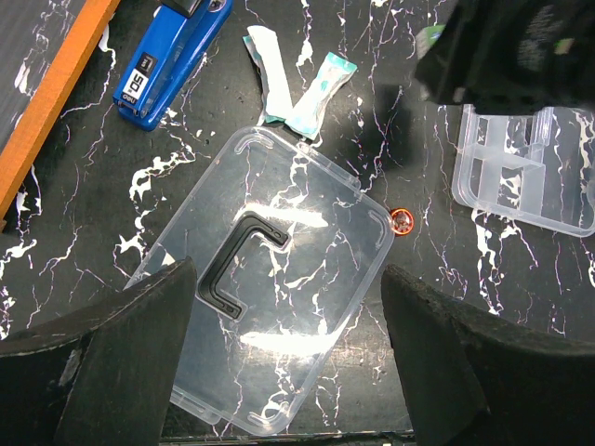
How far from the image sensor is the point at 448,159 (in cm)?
36.1

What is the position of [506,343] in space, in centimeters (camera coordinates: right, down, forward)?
(4.1, 2.3, 6.9)

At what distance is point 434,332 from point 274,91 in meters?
0.273

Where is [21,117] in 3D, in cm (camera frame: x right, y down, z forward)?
(-20.4, -8.2, 27.2)

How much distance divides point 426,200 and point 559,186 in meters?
0.158

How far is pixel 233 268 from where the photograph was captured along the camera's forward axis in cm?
31.2

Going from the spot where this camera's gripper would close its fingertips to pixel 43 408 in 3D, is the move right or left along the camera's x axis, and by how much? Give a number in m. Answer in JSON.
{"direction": "left", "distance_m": 0.040}

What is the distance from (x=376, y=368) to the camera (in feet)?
1.072

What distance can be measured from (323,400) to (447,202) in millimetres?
219

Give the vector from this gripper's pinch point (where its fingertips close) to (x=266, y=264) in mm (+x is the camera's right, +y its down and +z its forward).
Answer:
(-20, 15, 168)

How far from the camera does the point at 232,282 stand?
31.0cm

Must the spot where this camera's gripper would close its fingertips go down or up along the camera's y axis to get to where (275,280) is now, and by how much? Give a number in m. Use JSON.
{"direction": "down", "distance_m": 0.028}

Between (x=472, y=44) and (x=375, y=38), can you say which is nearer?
(x=472, y=44)

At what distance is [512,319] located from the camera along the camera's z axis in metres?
0.357

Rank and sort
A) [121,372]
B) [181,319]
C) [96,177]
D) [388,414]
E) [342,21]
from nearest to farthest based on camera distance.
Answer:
1. [121,372]
2. [181,319]
3. [96,177]
4. [388,414]
5. [342,21]

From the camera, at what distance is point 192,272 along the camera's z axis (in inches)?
5.93

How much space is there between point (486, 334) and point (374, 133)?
297 mm

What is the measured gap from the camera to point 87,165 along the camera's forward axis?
0.977 feet

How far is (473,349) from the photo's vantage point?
7.4cm

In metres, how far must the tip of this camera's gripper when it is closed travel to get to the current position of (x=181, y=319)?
0.044

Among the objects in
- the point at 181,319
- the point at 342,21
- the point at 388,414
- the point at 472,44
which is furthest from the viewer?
the point at 342,21

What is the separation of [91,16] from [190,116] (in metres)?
0.106

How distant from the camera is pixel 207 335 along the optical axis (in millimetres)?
302

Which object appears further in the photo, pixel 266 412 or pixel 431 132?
pixel 431 132

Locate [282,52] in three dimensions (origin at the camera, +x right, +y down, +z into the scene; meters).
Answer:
(-0.008, -0.162, 0.339)

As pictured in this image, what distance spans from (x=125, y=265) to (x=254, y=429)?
17.3 cm

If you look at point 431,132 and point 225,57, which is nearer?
point 225,57
